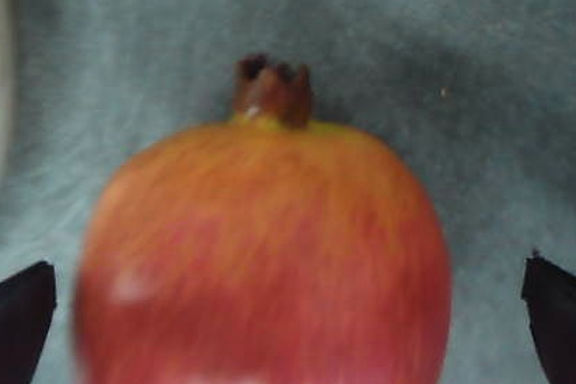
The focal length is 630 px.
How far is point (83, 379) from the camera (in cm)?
10.6
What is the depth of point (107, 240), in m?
0.110
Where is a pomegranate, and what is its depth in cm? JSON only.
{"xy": [264, 292], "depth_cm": 9.9}
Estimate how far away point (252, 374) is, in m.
0.095
